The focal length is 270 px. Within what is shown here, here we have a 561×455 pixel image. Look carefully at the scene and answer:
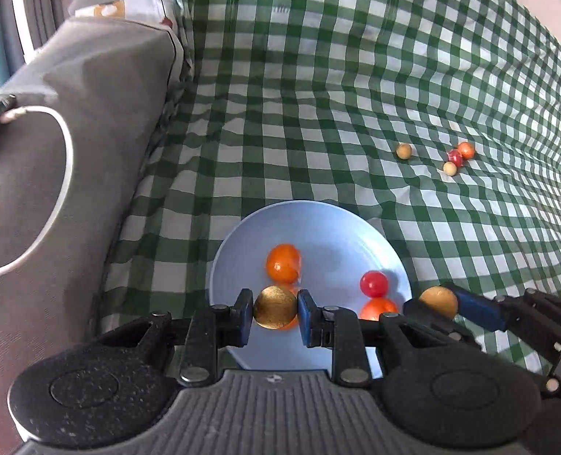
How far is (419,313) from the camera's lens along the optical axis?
0.137m

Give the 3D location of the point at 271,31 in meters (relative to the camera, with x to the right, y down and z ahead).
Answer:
(-0.014, -0.350, 0.392)

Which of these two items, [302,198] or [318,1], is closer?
[302,198]

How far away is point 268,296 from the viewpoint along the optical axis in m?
0.134

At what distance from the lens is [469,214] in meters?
0.356

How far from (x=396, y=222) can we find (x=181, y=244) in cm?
25.6

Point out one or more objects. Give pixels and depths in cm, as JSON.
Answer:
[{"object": "green checked cloth", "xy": [320, 96], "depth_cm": 44.2}, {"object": "blue plate", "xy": [356, 220], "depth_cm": 28.3}, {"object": "golden-brown round fruit", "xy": [275, 307], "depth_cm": 13.1}]

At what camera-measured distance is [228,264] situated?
0.234 meters

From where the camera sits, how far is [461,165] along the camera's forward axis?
1.399 ft

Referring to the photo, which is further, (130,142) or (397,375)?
(130,142)

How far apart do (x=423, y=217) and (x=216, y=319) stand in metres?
0.330

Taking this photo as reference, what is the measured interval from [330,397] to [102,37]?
37.3cm

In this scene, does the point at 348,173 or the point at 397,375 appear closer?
the point at 397,375

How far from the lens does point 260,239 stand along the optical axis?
0.259 m

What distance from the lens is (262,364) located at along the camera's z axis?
0.196 meters

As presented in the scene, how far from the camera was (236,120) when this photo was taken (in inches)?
14.79

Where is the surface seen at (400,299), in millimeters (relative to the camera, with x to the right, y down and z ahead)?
(119, 72, 245)

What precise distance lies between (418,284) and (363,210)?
0.370ft
